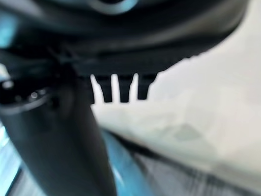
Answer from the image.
Comparing the point at (81,54) and the point at (74,184), the more distant object is the point at (74,184).
From where the picture was taken, the point at (78,135) is about 7.2 cm away.
The scene depth at the point at (55,177) is 7.4 cm.
Between the point at (41,70) and the point at (190,76), the one that comes first in depth is the point at (41,70).
Relative to the camera, the point at (57,176) sits at a depth of 7.4 cm.
